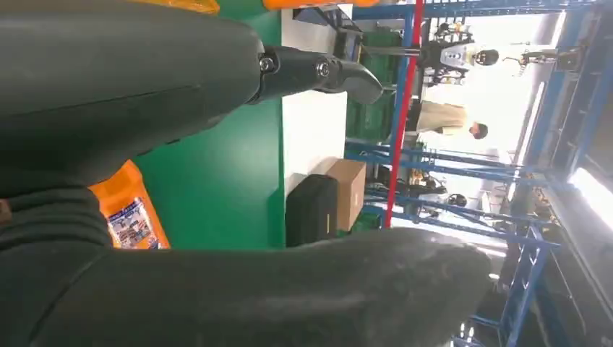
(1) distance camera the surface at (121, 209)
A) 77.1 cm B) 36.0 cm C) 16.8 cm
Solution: B)
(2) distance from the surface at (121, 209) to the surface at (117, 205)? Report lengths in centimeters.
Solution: 0.7 cm
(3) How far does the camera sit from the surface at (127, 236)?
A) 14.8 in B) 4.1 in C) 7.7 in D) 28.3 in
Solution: A)
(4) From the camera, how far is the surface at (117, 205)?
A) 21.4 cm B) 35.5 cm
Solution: B)
